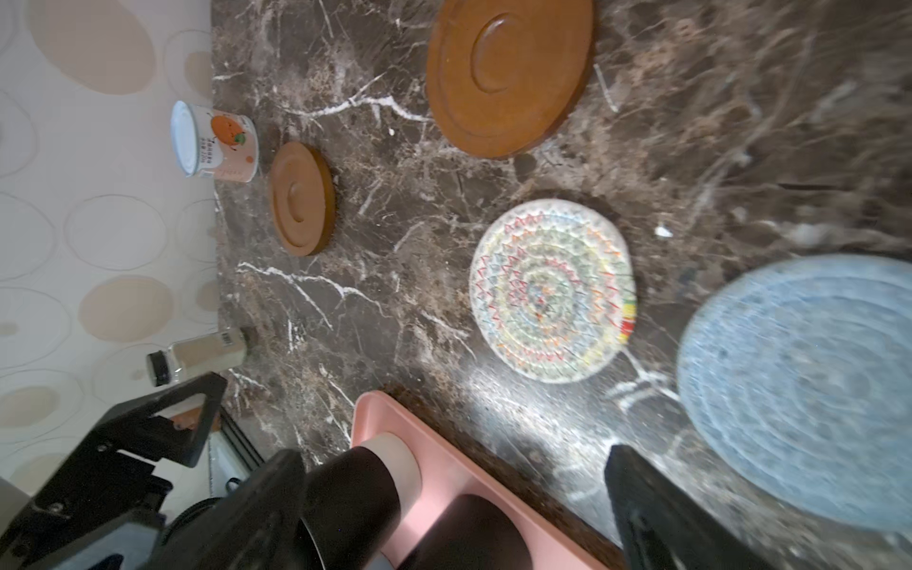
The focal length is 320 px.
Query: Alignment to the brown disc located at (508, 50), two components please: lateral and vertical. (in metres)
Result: right: 0.034, then up: 0.118
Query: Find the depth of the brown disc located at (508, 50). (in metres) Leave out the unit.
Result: 0.191
